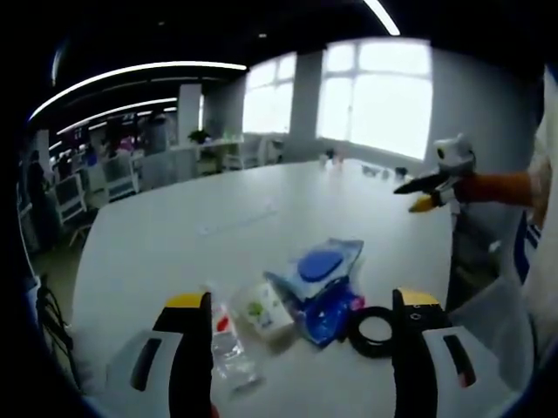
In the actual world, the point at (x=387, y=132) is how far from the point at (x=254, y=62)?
Approximately 362.3 cm.
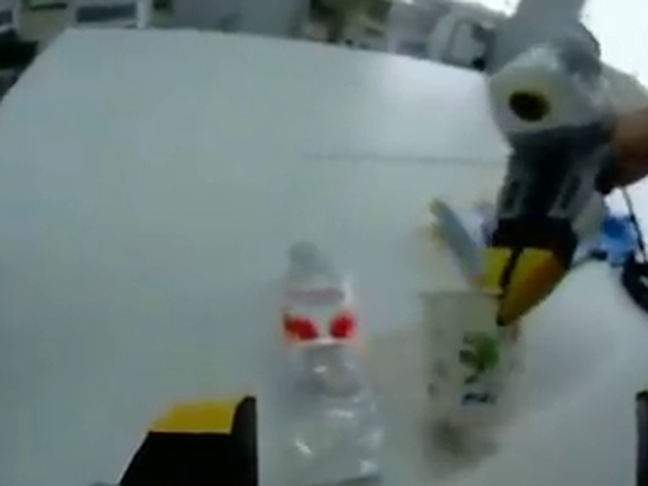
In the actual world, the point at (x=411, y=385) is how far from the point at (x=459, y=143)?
Approximately 49.3 cm.
